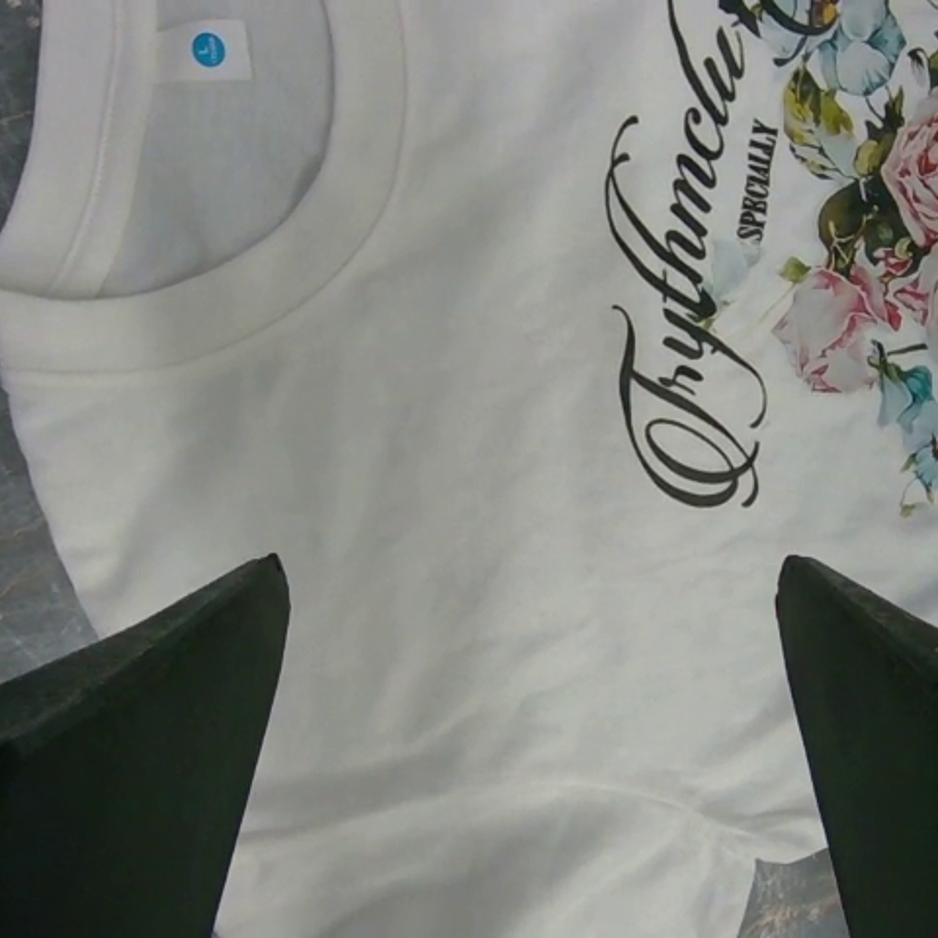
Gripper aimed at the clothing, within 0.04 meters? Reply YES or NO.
NO

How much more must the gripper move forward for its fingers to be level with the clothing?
approx. 0.151 meters

